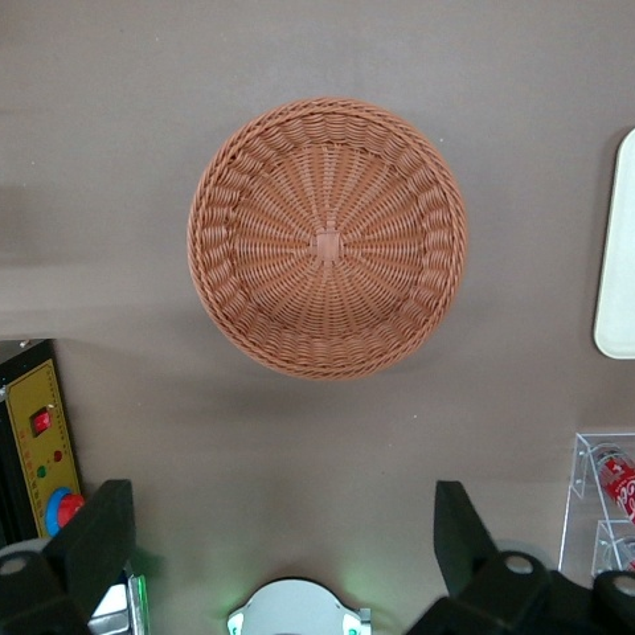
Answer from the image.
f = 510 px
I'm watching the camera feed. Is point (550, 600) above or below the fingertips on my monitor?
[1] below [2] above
[1]

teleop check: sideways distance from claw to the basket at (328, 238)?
1.7 cm right

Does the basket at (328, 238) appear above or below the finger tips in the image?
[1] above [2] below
[1]

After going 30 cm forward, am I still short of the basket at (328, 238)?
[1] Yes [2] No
[1]

